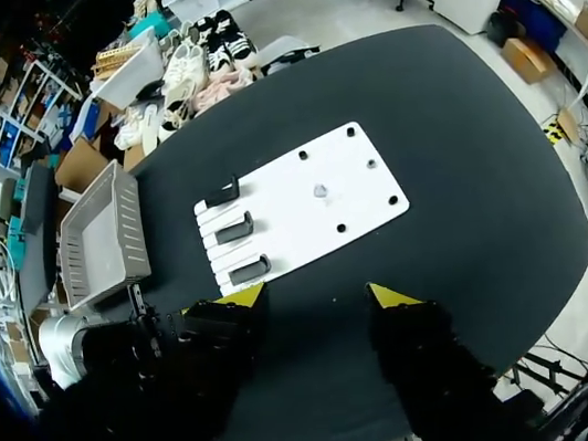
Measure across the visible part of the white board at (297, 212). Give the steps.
Physical size ≈ 15.8 cm
Endpoints: (272, 161), (320, 256)
Apparent size = sqrt((320 - 272)^2 + (256 - 161)^2) = 106 px
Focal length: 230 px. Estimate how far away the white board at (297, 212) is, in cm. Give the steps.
Distance from the camera = focal length * physical size / apparent size = 230 * 15.8 / 106 = 34.3 cm
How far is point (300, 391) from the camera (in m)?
0.258
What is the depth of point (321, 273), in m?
0.304
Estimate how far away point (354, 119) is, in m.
0.360
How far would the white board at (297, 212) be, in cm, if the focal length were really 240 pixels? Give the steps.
Distance from the camera = focal length * physical size / apparent size = 240 * 15.8 / 106 = 35.8 cm
